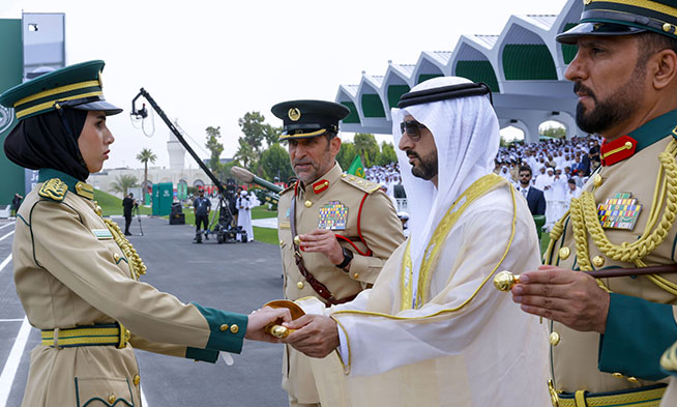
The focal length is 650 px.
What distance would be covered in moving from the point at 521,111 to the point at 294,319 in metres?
47.6

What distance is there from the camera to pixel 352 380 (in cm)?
244

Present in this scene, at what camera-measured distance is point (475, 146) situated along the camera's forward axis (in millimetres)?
2645

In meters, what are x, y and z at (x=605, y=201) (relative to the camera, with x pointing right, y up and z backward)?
(0.77, 0.01, -1.87)

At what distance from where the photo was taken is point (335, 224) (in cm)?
403

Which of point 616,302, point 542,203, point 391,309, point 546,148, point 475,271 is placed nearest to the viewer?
point 616,302

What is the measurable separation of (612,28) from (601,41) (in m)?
0.05

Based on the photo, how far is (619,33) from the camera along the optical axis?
1.82m

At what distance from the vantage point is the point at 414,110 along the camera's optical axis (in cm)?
276

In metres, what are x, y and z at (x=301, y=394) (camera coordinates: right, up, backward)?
(-0.20, -1.04, -3.56)

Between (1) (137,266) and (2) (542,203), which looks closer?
(1) (137,266)

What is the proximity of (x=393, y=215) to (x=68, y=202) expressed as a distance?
2.16 metres

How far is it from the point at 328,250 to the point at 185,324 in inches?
53.0

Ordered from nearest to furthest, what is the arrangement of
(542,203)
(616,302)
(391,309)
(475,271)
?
1. (616,302)
2. (475,271)
3. (391,309)
4. (542,203)

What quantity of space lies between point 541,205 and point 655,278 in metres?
9.18

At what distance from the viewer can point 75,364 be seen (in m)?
2.41

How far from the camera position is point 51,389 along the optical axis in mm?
2389

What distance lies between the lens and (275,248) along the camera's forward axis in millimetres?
19510

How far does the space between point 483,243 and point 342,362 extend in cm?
67

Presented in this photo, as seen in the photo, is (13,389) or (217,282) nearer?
(13,389)

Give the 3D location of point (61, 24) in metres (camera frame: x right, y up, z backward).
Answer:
(-21.59, 13.97, -50.34)

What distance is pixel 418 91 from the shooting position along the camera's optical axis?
279cm
